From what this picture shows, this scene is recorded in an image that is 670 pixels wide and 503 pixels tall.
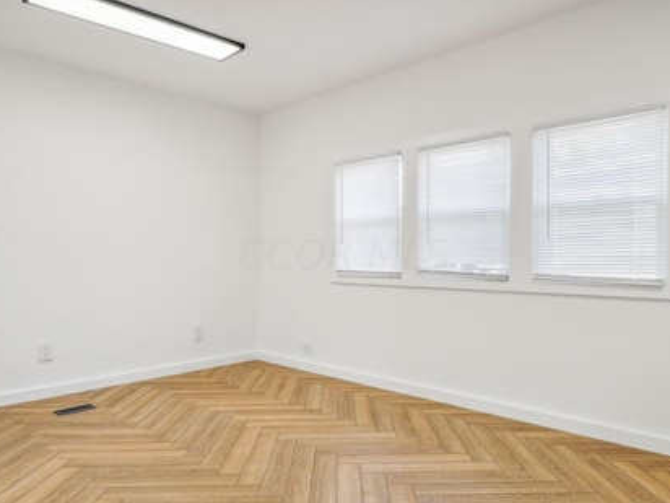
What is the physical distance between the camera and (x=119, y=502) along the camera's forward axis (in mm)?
2169

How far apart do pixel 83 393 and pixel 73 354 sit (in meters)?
0.32

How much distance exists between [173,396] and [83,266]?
4.17 feet

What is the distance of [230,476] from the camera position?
2.43 meters

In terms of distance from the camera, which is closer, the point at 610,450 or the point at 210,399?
the point at 610,450

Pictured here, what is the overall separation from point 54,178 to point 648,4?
163 inches

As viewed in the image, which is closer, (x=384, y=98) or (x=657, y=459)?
(x=657, y=459)

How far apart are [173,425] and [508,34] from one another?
3.38m

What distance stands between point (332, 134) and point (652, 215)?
266cm

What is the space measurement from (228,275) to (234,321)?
1.55 ft

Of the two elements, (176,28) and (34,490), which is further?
(176,28)

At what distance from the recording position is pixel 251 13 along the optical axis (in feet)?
9.90

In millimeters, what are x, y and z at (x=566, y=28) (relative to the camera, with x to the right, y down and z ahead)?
(1436, -1378, 3000)

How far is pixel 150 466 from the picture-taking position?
2.54 metres

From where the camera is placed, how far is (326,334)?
4.49 metres

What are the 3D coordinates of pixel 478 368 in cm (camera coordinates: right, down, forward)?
(101, 82, 341)

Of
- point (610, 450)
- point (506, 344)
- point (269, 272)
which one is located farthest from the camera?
point (269, 272)

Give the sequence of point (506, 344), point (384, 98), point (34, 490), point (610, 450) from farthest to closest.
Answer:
1. point (384, 98)
2. point (506, 344)
3. point (610, 450)
4. point (34, 490)

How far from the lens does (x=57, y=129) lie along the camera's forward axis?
381 centimetres

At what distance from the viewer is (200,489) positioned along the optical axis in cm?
229

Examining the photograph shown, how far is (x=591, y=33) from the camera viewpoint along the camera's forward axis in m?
2.90

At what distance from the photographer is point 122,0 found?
113 inches

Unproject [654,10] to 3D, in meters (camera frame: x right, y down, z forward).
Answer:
(1.77, -1.33, 2.67)
